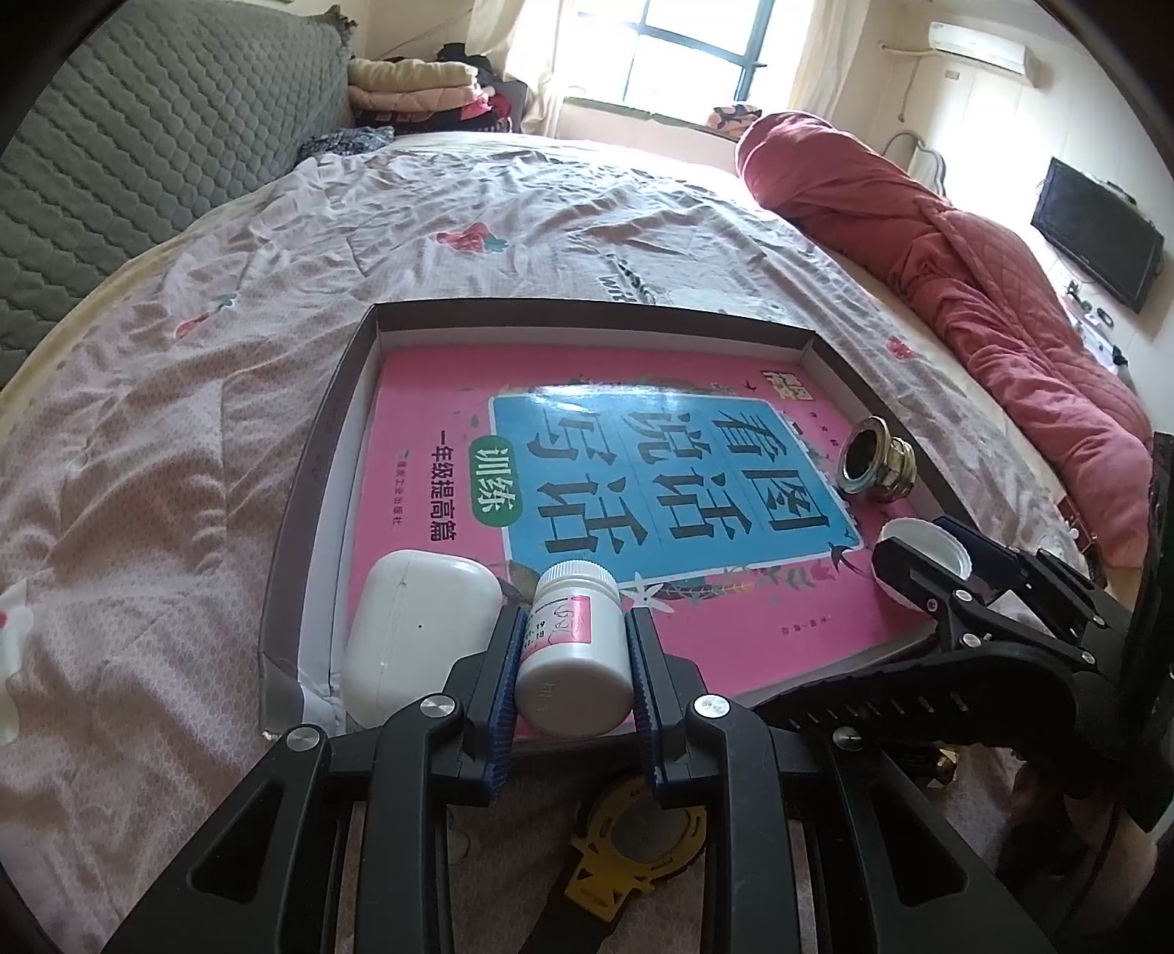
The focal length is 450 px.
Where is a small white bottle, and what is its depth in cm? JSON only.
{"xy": [572, 690], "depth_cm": 9.1}
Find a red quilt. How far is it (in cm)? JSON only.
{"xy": [862, 210], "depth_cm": 66.8}
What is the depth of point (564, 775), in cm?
11.9
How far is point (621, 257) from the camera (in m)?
0.407
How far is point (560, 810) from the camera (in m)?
0.112
